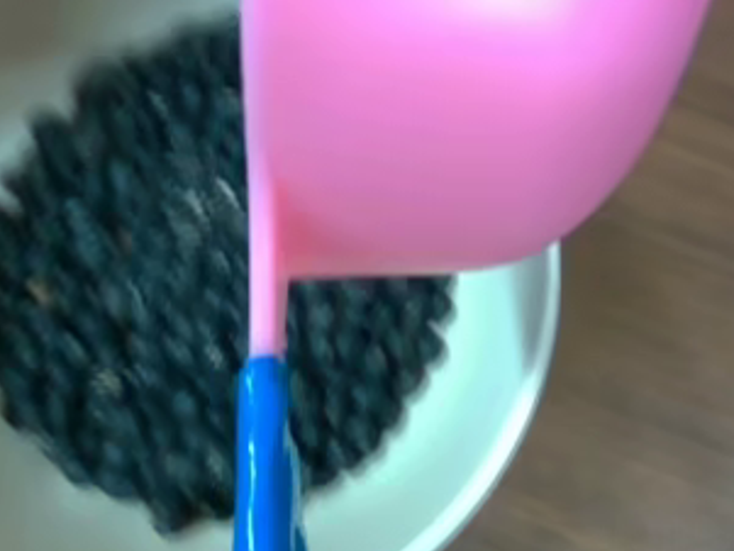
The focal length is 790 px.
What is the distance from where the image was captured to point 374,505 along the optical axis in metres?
0.200

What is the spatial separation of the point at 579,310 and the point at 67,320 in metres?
0.165

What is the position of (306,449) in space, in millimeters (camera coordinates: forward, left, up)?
(215, 17, -48)

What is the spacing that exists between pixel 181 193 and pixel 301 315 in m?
0.049

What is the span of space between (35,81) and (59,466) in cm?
10.7

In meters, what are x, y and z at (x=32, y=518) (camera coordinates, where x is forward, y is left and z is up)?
(0.192, 0.087, -0.063)

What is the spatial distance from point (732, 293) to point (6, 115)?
233mm

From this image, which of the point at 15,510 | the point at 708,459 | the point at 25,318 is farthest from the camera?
the point at 708,459

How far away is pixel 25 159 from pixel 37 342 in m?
0.053

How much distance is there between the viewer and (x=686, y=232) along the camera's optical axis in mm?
275

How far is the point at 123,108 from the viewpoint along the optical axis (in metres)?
0.221

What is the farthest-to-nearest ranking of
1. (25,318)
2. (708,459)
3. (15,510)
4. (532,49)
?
(708,459), (25,318), (15,510), (532,49)

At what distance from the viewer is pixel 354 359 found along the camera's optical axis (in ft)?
0.716

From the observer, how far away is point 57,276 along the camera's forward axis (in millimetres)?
216

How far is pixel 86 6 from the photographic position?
0.676ft

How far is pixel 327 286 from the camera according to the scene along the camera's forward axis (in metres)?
0.219

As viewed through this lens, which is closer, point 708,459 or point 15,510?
point 15,510

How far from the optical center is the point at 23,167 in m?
0.219

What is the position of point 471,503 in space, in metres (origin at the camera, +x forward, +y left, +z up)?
(0.166, -0.022, -0.048)

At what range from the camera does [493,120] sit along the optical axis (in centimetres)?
9.2

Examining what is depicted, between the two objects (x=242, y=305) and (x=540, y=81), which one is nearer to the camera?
(x=540, y=81)

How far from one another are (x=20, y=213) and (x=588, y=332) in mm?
184

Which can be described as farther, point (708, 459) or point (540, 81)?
point (708, 459)
